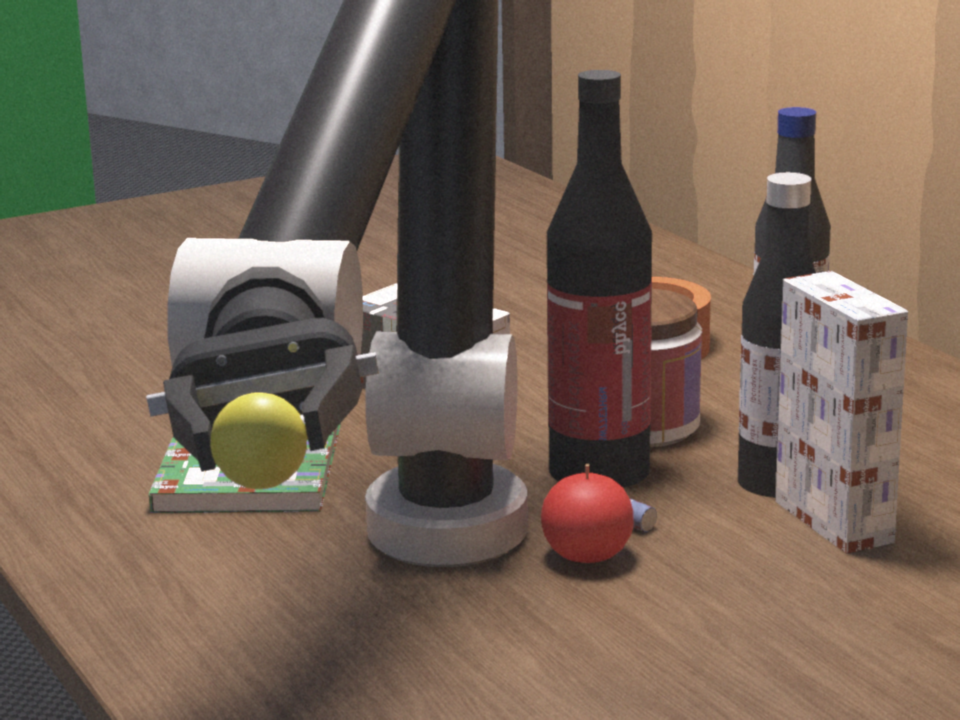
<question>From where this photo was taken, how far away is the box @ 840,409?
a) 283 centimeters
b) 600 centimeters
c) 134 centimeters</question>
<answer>c) 134 centimeters</answer>
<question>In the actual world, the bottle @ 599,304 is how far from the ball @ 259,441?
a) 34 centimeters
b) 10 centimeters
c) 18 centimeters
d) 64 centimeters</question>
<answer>d) 64 centimeters</answer>
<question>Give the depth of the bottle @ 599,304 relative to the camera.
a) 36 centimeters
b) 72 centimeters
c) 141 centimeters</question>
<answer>c) 141 centimeters</answer>
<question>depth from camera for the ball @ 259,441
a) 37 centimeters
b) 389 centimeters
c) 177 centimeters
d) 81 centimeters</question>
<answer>d) 81 centimeters</answer>
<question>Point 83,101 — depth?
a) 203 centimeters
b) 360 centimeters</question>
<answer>b) 360 centimeters</answer>
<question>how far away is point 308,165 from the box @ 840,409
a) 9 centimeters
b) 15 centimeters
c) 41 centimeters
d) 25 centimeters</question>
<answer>c) 41 centimeters</answer>
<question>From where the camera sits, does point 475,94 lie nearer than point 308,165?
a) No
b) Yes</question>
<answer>a) No</answer>
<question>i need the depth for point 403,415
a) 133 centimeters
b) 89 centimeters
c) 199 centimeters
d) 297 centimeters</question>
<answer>a) 133 centimeters</answer>
